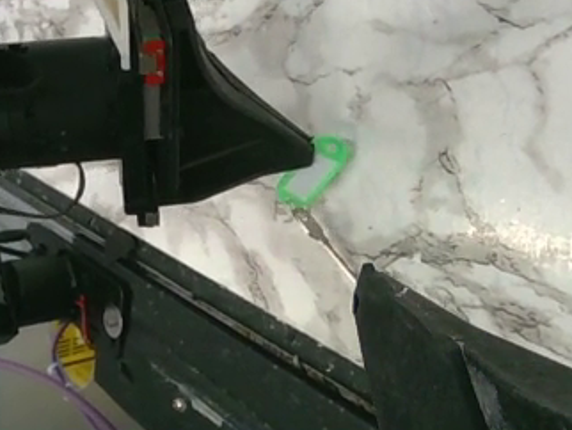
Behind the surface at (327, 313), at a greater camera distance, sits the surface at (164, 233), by 0.12 metres.
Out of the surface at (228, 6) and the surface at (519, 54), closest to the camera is the surface at (519, 54).
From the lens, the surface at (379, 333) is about 0.14 metres away.
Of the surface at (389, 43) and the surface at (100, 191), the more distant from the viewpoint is the surface at (100, 191).
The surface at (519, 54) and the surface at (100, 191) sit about 0.39 metres from each other.
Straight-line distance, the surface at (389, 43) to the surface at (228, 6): 0.13 metres.
